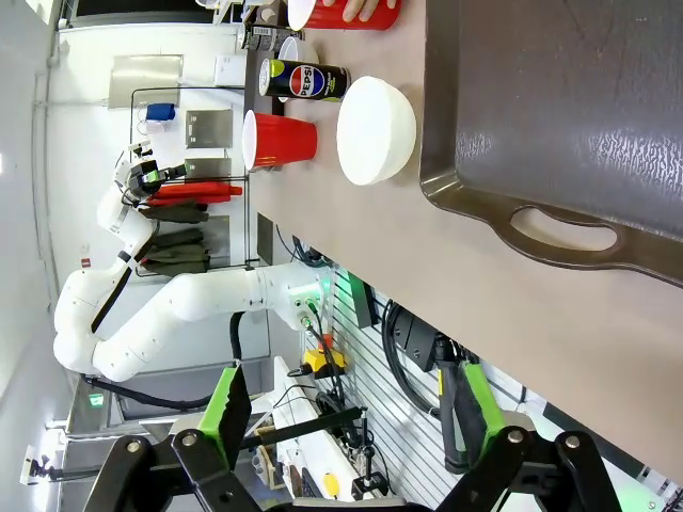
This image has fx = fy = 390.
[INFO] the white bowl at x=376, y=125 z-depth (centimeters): 35
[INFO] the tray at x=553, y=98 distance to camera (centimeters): 22
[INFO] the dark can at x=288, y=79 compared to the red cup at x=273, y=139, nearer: dark can
